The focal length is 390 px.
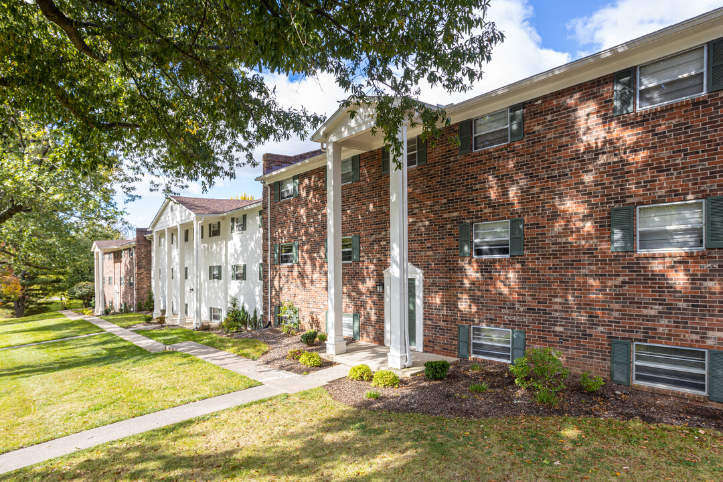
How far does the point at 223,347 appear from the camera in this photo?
47.6ft

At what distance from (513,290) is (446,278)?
75.6 inches

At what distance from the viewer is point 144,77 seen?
365 inches

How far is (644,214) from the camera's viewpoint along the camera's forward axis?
7512 millimetres

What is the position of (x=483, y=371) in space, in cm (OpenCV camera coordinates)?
(280, 300, 905)

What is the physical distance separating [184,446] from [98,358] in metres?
10.4

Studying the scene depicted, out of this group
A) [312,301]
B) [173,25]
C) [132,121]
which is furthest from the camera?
[312,301]

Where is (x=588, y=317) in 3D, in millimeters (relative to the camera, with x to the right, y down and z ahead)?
(4663, 1577, 8086)

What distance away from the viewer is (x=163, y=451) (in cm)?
604

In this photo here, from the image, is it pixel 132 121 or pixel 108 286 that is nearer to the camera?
pixel 132 121

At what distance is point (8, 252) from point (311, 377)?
18.1m

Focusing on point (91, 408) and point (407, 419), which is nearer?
point (407, 419)

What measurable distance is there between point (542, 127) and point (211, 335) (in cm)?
1564

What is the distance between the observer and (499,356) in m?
9.58

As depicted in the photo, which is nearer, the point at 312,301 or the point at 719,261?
the point at 719,261

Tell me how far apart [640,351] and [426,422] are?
4.41 meters

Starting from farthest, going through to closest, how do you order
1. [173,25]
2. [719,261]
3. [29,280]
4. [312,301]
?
[29,280]
[312,301]
[173,25]
[719,261]

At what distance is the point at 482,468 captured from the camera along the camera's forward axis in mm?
5094

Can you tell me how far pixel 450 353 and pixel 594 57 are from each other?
24.7ft

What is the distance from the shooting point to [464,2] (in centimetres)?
573

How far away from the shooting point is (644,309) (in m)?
7.38

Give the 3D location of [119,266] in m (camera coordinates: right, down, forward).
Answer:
(-22.88, 2.44, 37.16)

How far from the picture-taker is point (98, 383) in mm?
10453
